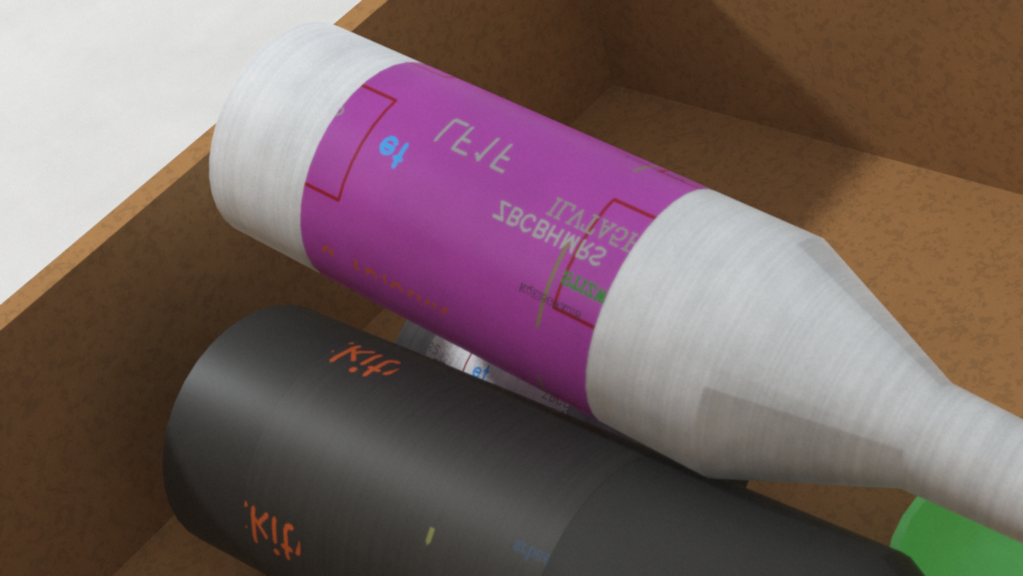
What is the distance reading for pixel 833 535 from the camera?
488 millimetres

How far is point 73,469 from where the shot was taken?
2.052 feet

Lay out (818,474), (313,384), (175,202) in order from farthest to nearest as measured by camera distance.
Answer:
(175,202), (313,384), (818,474)

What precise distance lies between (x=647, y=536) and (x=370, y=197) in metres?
0.133

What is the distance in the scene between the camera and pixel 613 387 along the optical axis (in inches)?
19.80

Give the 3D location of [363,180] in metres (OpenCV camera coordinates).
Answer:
(-0.045, -0.032, 0.541)

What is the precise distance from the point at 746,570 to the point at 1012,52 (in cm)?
26.7

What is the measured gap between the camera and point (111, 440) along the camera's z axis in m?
0.635

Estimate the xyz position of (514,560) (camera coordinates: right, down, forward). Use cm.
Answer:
(0.1, 7.7, 50.6)

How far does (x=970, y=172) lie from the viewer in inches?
27.77

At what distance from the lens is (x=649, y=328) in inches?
19.33

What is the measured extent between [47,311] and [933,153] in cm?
34.6

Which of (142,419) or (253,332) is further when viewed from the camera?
(142,419)

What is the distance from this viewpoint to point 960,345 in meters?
0.644

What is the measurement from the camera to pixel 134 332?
0.629 meters

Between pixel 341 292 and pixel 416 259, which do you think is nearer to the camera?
pixel 416 259

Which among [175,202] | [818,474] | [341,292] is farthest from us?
[341,292]

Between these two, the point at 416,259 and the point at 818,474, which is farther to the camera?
the point at 416,259

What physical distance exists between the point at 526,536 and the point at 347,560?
66mm

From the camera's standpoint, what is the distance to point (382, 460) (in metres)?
0.540

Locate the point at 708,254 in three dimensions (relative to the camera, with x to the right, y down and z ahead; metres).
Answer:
(0.054, -0.009, 0.492)

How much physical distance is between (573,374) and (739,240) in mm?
61

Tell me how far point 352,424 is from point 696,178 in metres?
0.248
